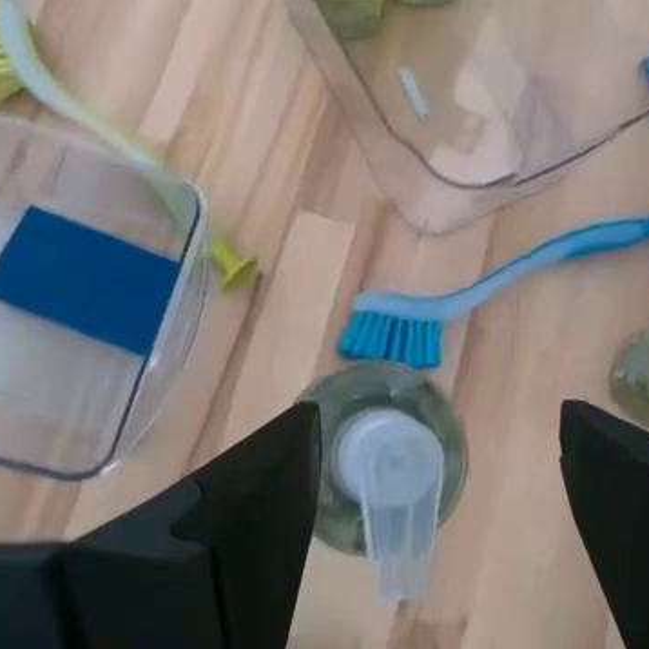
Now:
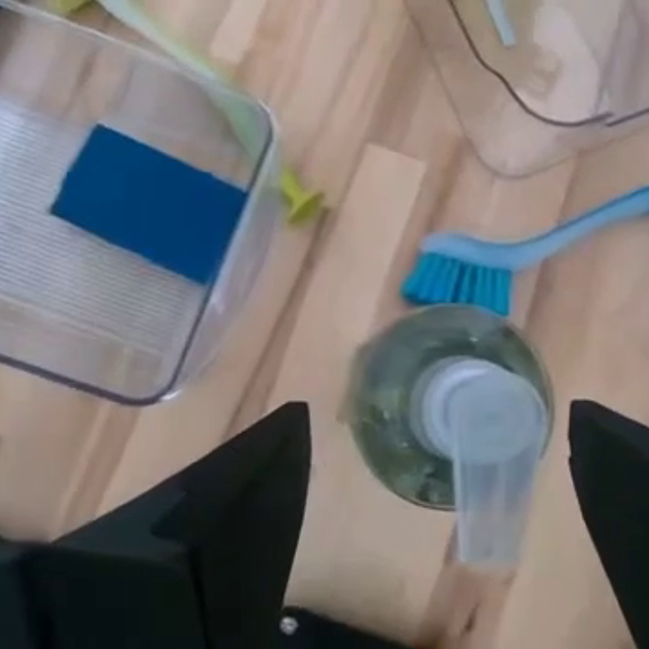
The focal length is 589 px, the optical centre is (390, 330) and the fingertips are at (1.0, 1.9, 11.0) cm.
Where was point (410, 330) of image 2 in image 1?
[337, 387]
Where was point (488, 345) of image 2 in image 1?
[405, 397]
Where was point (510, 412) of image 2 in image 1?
[415, 459]
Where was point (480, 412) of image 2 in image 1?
[389, 461]
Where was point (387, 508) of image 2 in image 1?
[335, 563]
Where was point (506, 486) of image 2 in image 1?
[413, 528]
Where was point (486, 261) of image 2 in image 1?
[416, 315]
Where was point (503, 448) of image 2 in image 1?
[409, 493]
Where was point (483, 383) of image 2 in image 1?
[391, 430]
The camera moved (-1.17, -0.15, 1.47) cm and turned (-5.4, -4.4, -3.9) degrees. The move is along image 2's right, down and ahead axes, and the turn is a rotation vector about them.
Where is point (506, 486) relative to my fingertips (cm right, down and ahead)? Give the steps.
Match in image 1: (413, 528)
Lens distortion: small
Corrected for the turn = (413, 528) rotated by (5.4, 4.4, 3.9) degrees = (446, 471)
Parallax in x = 446 - 506 = -60 px
Pixels from centre = 446 - 390 = 56 px
Depth = (focal length × move right - pixels from centre × move ahead) / parallax = (589 × (-1.17) - 56 × 1.47) / (-60) = (-689.13 - 82.32) / (-60) = -771.45 / (-60) = 12.9 cm
Right of the camera = (x - centre x) × depth / focal length = (506 - 390) × 12.9 / 589 = 2.5 cm
Down from the camera = (y - centre y) × depth / focal length = (486 - 330) × 12.9 / 589 = 3.4 cm
Offset = (right, down, depth) - fingertips = (2.5, 3.4, 12.9) - (1.0, 1.9, 11.0) = (1.5, 1.5, 1.9) cm
If I closed now, would that point be between the fingertips? no
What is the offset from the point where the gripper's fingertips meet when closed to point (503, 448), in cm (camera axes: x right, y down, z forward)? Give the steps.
Match in image 1: (409, 493)
Lens distortion: small
Corrected for the turn = (409, 493) rotated by (5.4, 4.4, 3.9) degrees = (444, 438)
Parallax in x = 444 - 503 = -59 px
Pixels from centre = 444 - 390 = 54 px
Depth = (focal length × move right - pixels from centre × move ahead) / parallax = (589 × (-1.17) - 54 × 1.47) / (-59) = (-689.13 - 79.38) / (-59) = -768.51 / (-59) = 13.0 cm
Right of the camera = (x - centre x) × depth / focal length = (503 - 390) × 13.0 / 589 = 2.5 cm
Down from the camera = (y - centre y) × depth / focal length = (448 - 330) × 13.0 / 589 = 2.6 cm
Offset = (right, down, depth) - fingertips = (2.5, 2.6, 13.0) - (1.0, 1.9, 11.0) = (1.5, 0.7, 2.0) cm
If I closed now, would that point be between the fingertips? no
